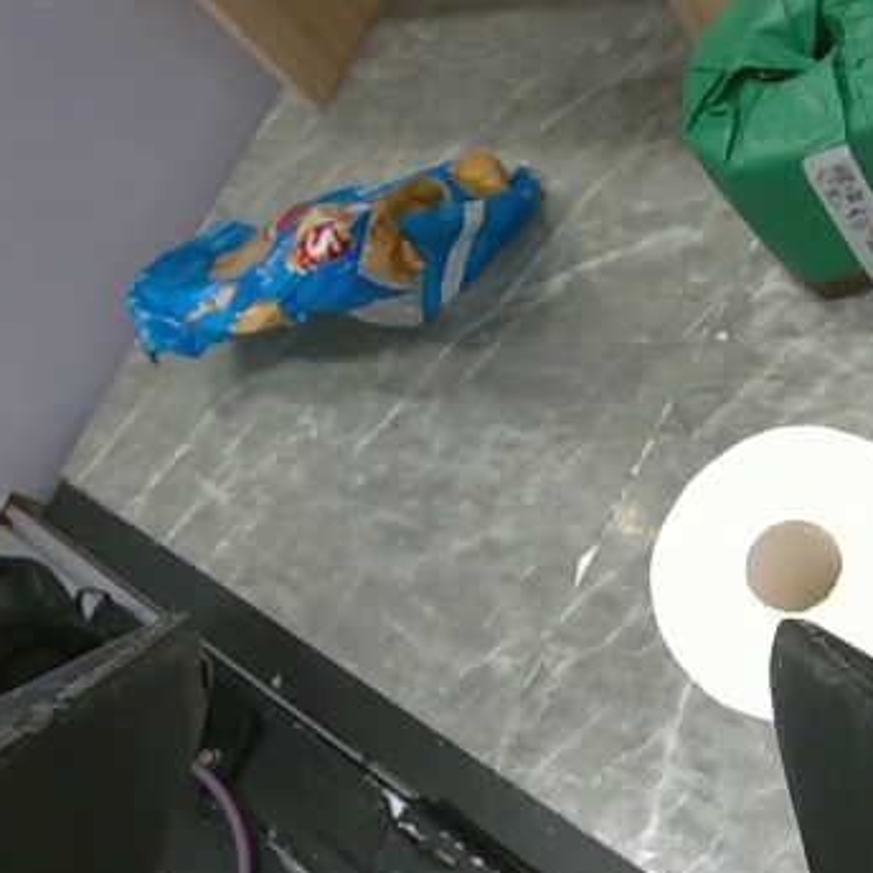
If the white roll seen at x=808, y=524 is the target, is a rightward correction in the camera view the wrong move? Format: JSON Answer: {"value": "no"}
Of left or right, which half of the picture contains the white roll? Format: JSON Answer: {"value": "right"}
